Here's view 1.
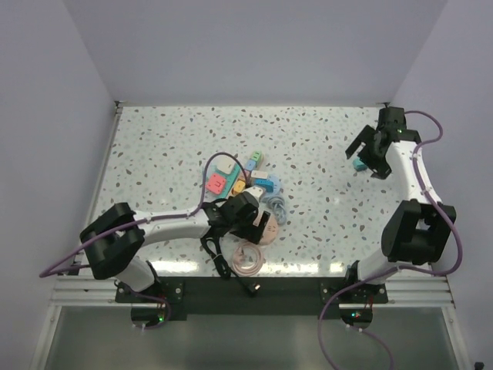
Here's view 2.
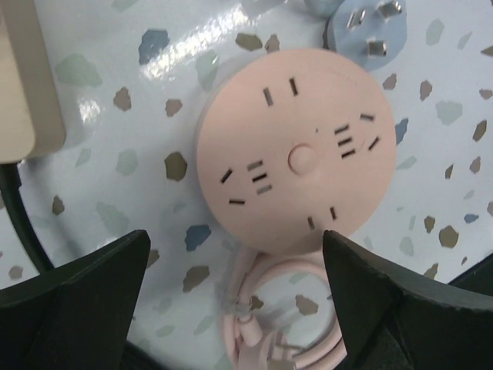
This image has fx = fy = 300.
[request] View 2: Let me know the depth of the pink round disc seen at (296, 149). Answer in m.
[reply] 0.140m.
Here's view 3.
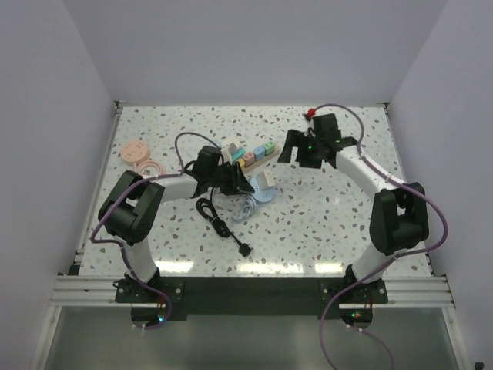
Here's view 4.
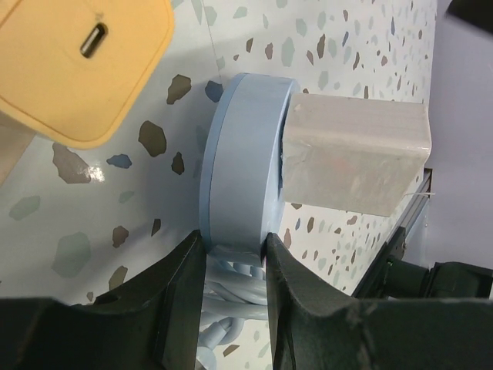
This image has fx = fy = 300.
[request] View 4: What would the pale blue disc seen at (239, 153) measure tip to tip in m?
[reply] 0.085m.
